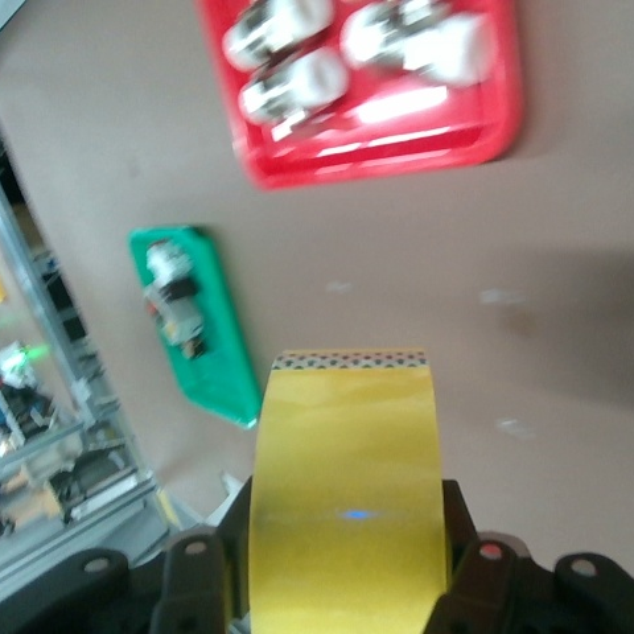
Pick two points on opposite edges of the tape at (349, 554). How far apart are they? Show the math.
Physical size ≈ 5.1 cm
Edge pixels: (252, 492), (441, 492)
Apparent size = 441 - 252 = 189 px
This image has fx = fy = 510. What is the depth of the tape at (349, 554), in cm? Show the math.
Distance = focal length × physical size / apparent size = 510 × 5.1 / 189 = 13.8 cm
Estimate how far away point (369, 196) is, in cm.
49.1
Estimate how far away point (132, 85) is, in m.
0.72
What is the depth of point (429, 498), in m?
0.14
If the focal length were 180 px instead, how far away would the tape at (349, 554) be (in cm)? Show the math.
Distance = focal length × physical size / apparent size = 180 × 5.1 / 189 = 4.9 cm
